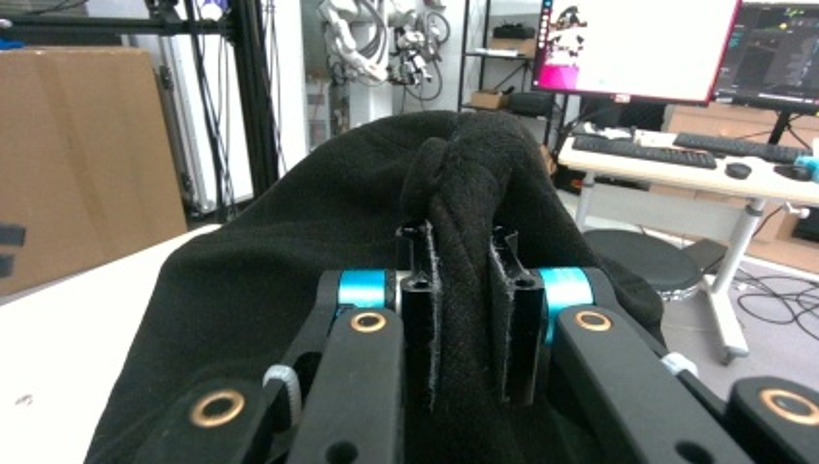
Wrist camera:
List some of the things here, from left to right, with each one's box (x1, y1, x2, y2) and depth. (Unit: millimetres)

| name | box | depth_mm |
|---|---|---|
| brown cardboard box | [0, 46, 187, 296] | 1692 |
| white desk | [0, 226, 216, 464] | 530 |
| black metal shelf | [4, 2, 282, 199] | 1266 |
| brown cardboard box | [469, 89, 508, 108] | 3149 |
| brown cardboard box | [489, 39, 535, 58] | 2973 |
| computer monitor | [531, 0, 740, 104] | 1494 |
| white desk | [558, 137, 819, 362] | 1617 |
| black keyboard | [572, 137, 717, 170] | 1436 |
| black round stool | [583, 228, 701, 302] | 1036 |
| black keyboard | [674, 131, 811, 164] | 1473 |
| computer monitor | [715, 2, 819, 114] | 1413 |
| black computer mouse | [724, 162, 751, 180] | 1257 |
| black computer mouse | [775, 164, 813, 182] | 1289 |

